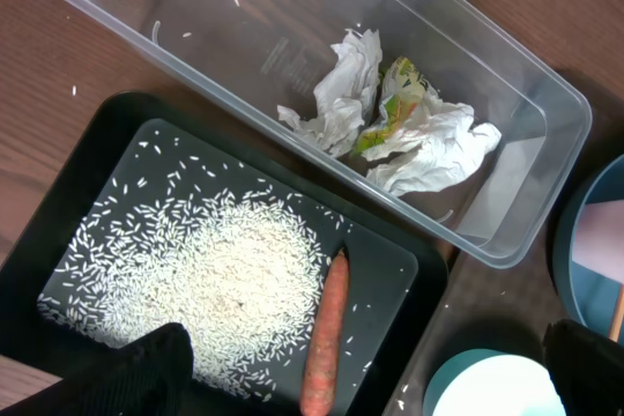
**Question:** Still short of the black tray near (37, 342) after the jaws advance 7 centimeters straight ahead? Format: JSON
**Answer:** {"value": true}

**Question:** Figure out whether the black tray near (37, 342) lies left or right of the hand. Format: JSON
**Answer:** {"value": "left"}

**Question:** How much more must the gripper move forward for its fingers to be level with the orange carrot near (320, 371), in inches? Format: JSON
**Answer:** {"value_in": 5.1}

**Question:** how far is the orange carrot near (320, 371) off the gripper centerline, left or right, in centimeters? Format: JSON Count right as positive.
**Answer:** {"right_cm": -3.3}

